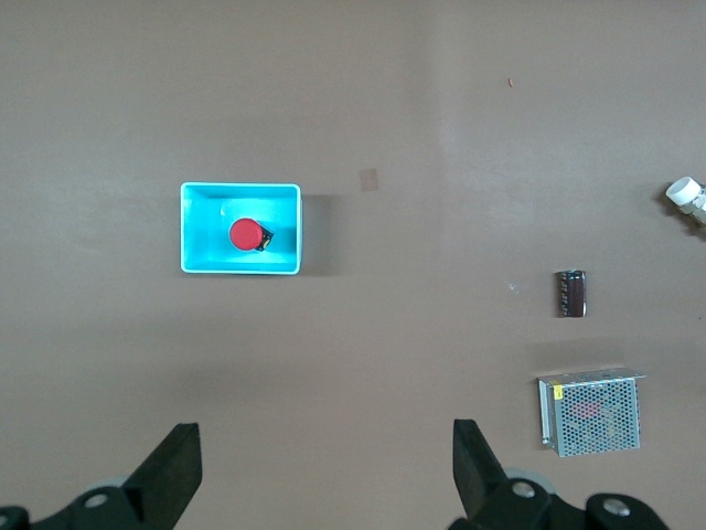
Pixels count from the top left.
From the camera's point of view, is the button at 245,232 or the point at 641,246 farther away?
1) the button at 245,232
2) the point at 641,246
2) the point at 641,246
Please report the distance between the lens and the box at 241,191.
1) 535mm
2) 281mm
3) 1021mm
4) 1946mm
1) 535mm
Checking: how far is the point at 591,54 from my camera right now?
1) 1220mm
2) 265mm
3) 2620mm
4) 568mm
4) 568mm
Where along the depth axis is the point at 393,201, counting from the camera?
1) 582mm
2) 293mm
1) 582mm
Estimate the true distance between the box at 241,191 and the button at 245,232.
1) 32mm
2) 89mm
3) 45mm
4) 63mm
4) 63mm
